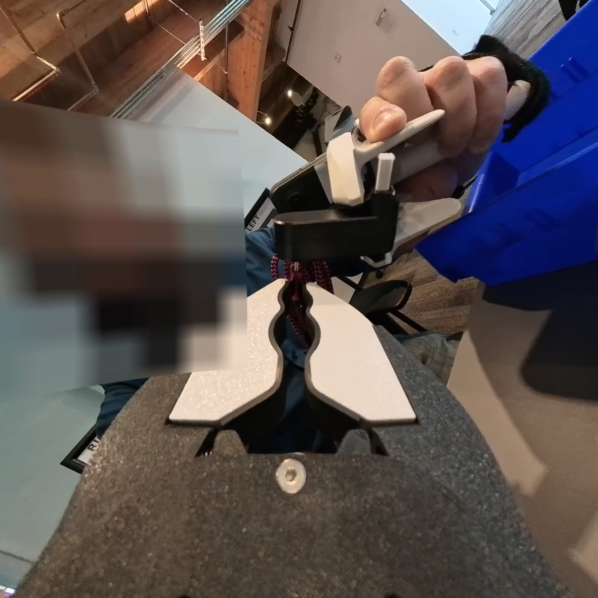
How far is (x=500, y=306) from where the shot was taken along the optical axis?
0.25 m

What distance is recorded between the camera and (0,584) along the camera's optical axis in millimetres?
1284

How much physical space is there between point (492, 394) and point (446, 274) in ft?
0.42

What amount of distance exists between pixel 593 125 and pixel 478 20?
241.91 inches

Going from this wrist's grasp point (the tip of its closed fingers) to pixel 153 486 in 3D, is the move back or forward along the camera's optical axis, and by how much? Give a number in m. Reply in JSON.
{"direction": "back", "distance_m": 0.096}

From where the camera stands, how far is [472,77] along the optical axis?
0.473 feet

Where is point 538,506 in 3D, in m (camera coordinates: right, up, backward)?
(0.145, -0.126, -0.152)

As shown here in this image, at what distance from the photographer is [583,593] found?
0.402 ft

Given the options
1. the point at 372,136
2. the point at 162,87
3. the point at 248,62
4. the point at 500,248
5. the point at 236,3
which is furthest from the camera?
the point at 248,62

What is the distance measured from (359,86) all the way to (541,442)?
21.153ft

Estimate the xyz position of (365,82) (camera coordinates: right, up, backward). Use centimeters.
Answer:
(126.9, 413.9, -478.7)

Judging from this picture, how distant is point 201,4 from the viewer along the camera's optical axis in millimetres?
2969

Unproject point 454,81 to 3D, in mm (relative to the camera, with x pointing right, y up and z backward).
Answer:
(85, 119, -138)

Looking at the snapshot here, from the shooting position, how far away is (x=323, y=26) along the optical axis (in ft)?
14.50

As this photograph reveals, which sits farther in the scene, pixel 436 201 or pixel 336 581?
pixel 436 201

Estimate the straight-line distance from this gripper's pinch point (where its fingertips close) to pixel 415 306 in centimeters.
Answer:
173.2

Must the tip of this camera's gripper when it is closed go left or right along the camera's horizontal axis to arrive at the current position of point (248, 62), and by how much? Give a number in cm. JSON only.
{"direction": "left", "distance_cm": 82.3}

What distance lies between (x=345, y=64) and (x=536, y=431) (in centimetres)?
643.6

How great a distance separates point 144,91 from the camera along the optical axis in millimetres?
2378

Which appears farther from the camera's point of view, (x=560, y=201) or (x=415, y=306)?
(x=415, y=306)

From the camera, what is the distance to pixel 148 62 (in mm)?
2644

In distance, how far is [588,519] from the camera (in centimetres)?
13.3

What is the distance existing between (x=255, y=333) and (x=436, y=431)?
0.06 m

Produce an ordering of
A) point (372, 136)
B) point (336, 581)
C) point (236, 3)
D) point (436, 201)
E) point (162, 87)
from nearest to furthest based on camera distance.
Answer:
point (336, 581) → point (372, 136) → point (436, 201) → point (162, 87) → point (236, 3)

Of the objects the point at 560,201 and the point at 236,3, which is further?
the point at 236,3

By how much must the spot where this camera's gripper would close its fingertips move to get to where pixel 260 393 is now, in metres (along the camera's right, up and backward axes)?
(-0.009, -0.035, 0.074)

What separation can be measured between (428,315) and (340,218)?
5.275ft
